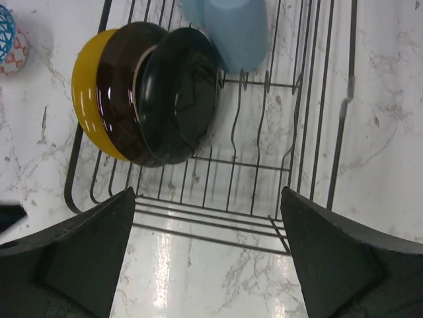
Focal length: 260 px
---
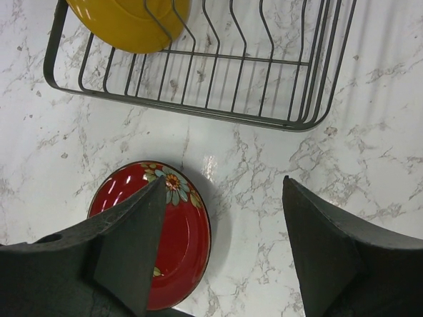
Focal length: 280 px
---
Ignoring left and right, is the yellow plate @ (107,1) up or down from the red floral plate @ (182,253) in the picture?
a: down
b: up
b
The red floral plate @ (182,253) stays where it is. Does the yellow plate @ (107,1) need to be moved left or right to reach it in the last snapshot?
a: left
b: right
b
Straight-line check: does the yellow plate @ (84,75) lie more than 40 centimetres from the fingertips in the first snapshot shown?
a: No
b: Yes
a
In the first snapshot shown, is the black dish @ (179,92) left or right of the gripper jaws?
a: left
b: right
a
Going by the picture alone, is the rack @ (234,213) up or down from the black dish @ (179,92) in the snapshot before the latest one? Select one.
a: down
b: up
a
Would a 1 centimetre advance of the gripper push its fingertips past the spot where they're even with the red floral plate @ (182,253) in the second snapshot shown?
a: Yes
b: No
b
